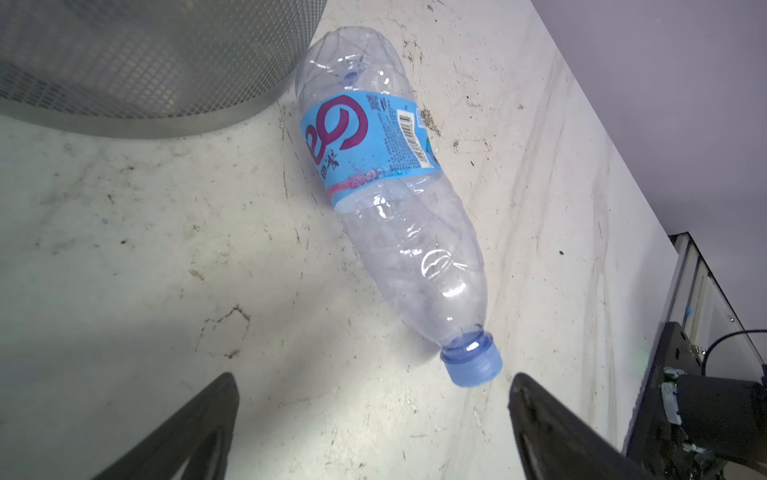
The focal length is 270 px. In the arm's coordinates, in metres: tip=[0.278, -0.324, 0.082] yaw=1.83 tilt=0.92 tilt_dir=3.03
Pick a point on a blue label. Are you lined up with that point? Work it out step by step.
Blue label: pixel (366, 135)
Going straight down, the gripper lands at: (324, 376)
Gap right in the picture ≈ -0.001 m
Gap up in the picture ≈ 0.106 m
Picture right, in the arm's axes = (cos(yaw), sin(yaw)) = (cos(1.83), sin(1.83)) = (-0.256, 0.967)
Picture up, in the arm's axes = (-sin(yaw), cos(yaw)) = (-0.967, -0.256)
Move = gap right * picture right + gap up * picture up = -0.001 * (-0.256, 0.967) + 0.106 * (-0.967, -0.256) = (-0.102, -0.028) m
Goal = tip + move = (0.278, -0.324) + (-0.102, -0.028) = (0.176, -0.352) m
Length of the move = sqrt((-0.102)^2 + (-0.028)^2) = 0.106 m
Lined up (within 0.02 m)? 0.106 >= 0.02, so no
